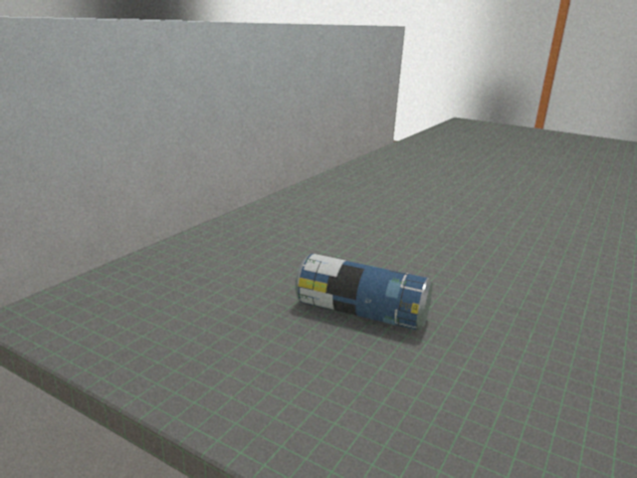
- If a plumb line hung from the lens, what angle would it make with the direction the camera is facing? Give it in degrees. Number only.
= 67
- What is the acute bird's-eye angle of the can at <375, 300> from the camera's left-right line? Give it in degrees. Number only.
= 22
